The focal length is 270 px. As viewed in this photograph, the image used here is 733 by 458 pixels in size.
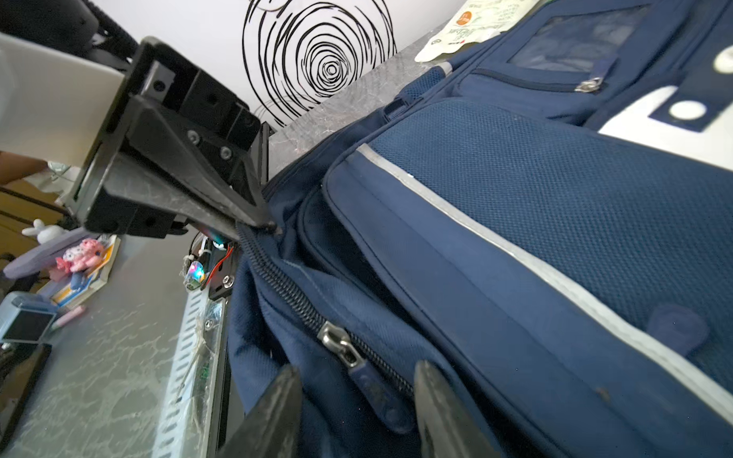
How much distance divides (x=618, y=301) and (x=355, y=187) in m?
0.141

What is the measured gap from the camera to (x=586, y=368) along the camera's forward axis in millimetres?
95

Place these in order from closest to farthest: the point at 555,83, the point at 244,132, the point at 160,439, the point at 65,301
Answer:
1. the point at 244,132
2. the point at 555,83
3. the point at 160,439
4. the point at 65,301

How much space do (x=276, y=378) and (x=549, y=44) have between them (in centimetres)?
32.6

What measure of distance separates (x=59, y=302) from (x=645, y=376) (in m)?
0.791

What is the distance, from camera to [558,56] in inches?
9.15

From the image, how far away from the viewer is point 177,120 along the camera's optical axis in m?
0.133

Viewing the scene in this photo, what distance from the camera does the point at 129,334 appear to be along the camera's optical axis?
0.373 meters

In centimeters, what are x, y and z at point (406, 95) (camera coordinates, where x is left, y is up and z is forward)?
(-3.8, 12.2, 26.1)

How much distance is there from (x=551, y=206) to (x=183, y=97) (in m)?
0.210

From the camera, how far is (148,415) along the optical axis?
27.8cm

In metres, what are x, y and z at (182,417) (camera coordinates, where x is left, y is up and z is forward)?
(0.181, -0.173, 0.259)

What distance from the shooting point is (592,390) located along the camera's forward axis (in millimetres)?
92

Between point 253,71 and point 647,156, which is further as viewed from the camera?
point 253,71

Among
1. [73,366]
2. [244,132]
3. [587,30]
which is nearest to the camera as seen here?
[244,132]

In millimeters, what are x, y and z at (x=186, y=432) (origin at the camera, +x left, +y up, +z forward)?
(169, -179, 249)

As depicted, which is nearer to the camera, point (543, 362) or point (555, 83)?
point (543, 362)

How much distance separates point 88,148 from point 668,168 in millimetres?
285

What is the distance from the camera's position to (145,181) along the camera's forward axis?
12.3cm

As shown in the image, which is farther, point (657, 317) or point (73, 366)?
point (73, 366)

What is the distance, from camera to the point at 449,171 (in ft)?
0.565

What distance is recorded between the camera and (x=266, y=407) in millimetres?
70

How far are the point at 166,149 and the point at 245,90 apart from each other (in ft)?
1.709
